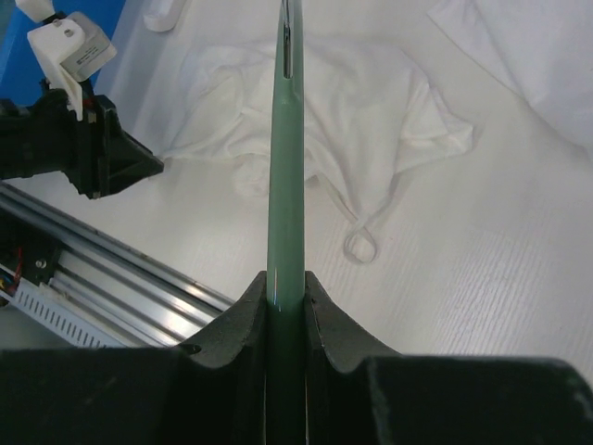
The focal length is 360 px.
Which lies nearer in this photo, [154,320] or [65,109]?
[65,109]

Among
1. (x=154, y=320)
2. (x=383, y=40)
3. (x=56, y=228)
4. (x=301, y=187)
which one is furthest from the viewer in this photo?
(x=56, y=228)

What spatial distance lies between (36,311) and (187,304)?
9.74 inches

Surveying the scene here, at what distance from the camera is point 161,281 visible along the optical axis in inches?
17.62

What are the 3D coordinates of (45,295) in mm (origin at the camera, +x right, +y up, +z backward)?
(-348, -97, -499)

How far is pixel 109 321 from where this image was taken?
46.8cm

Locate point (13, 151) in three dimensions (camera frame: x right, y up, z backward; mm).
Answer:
(-227, 60, -288)

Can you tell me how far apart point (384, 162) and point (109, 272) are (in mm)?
371

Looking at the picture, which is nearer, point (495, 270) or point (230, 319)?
point (230, 319)

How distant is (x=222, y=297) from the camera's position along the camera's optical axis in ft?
1.382

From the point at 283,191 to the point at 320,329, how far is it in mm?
50

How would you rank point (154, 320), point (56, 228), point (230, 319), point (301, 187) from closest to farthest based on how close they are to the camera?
point (230, 319) < point (301, 187) < point (154, 320) < point (56, 228)

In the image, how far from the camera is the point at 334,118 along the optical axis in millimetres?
359

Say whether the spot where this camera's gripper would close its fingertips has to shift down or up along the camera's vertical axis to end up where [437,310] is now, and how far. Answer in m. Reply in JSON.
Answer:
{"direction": "down", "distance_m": 0.061}

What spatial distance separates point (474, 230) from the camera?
34.1 cm

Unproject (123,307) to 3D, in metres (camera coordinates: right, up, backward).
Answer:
(-0.222, -0.105, -0.463)

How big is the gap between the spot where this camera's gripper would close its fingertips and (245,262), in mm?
271

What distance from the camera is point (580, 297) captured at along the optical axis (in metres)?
0.314

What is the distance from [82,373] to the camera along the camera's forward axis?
0.106 ft

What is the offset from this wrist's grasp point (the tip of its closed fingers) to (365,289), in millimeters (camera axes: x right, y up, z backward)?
(74, -45, -222)

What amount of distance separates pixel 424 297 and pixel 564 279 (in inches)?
4.72

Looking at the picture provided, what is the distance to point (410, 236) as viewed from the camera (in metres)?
0.358

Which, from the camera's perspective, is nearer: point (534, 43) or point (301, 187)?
point (301, 187)

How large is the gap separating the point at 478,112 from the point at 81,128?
359 mm

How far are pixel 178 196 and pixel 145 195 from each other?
0.050 m

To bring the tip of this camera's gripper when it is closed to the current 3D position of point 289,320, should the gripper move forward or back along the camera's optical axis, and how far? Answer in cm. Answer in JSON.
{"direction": "back", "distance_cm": 4.4}

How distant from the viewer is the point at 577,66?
11.05 inches
